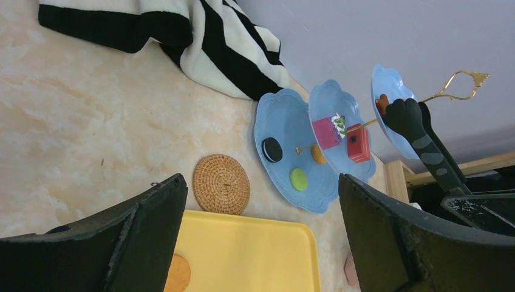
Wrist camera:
Question: In the camera view, which way is the pink cake slice from the orange cookie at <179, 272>: left or right?
Answer: right

Question: Which side of the black-and-white striped cloth at <224, 50> is the pink cake slice on in the image, left or right?
Answer: right

Question: which way should the gripper go, right or left, to give the yellow tray at <249, 255> more room?
Answer: right

Question: Tell me whether the black-and-white striped cloth at <224, 50> needs to go down or up in the image to reach the pink cake slice.
Answer: down

